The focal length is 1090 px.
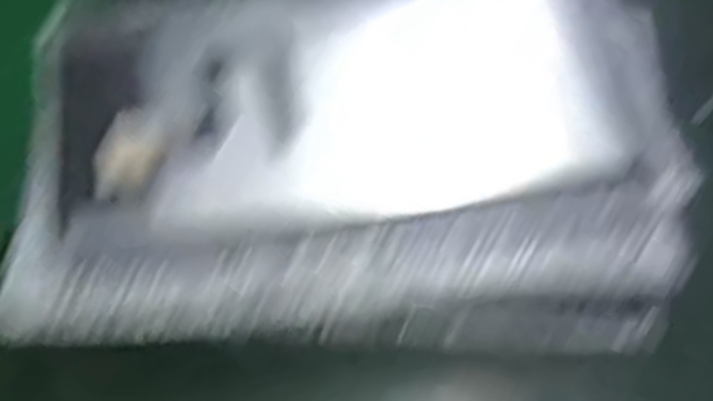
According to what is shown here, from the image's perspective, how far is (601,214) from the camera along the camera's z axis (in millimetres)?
465

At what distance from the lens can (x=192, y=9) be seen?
1.800 ft

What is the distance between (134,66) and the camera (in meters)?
0.528

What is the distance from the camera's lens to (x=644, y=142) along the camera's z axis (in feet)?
1.555

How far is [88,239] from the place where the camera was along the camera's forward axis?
464mm

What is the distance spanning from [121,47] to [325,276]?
15.8 centimetres

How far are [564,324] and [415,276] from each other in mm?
69

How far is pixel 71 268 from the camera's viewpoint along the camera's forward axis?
0.457 metres

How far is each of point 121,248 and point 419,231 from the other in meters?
0.119

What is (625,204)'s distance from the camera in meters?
0.466

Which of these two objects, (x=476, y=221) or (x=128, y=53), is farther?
(x=128, y=53)

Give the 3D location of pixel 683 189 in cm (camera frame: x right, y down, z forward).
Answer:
(14.4, -0.6, 46.6)

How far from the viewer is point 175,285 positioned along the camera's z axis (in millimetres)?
456

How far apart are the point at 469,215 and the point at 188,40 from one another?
165mm

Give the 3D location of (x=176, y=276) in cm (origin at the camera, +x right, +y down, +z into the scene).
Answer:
(-7.0, 3.2, 45.7)

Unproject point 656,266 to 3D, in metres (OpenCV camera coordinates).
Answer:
(0.131, 0.028, 0.464)

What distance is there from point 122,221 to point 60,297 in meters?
0.040

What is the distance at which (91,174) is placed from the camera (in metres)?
0.488

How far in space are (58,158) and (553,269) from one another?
212mm
